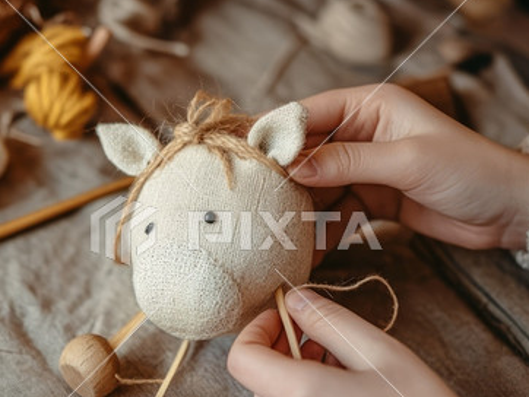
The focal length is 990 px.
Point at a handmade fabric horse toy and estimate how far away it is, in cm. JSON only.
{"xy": [200, 241], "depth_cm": 40.9}
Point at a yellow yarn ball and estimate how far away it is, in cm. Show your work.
Position in the image: (53, 79)
Edge pixels: (43, 29), (67, 137)
Span in the image = sqrt((67 - 43)^2 + (137 - 29)^2) = 111 px
Actual span: about 6.4 cm
Distance from the camera = focal length * actual span / span in the image = 990 * 6.4 / 111 = 57.1 cm
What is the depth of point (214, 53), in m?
0.645
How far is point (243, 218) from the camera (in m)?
0.410
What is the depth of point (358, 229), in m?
0.502
